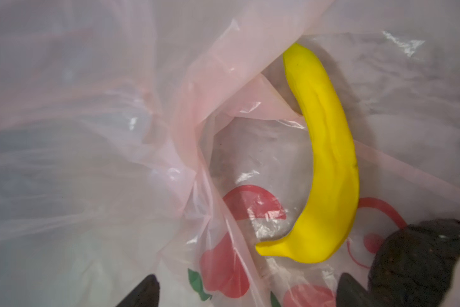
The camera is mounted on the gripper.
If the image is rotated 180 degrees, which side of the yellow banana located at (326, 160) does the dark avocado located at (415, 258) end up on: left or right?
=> left
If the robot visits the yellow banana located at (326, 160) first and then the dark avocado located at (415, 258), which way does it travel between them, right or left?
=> right
